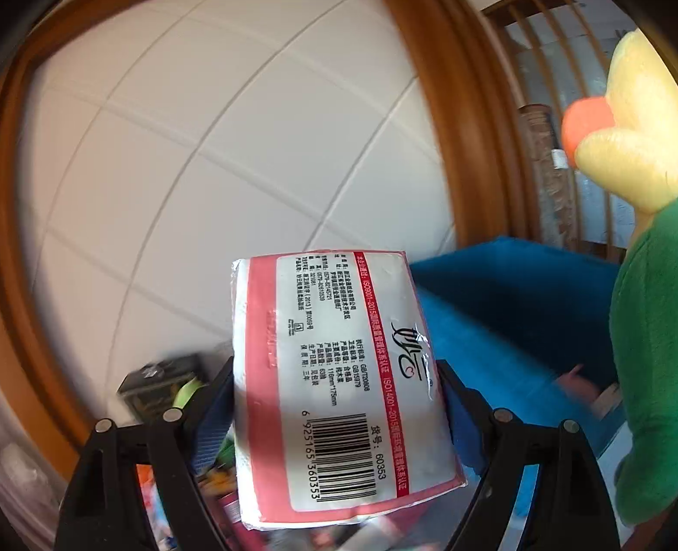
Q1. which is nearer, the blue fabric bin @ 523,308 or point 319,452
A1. point 319,452

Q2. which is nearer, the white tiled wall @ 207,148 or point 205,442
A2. point 205,442

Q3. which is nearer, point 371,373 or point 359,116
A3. point 371,373

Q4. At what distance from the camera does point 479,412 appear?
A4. approx. 66 millimetres

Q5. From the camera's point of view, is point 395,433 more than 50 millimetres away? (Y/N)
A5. Y

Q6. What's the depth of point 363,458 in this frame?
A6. approx. 69 millimetres

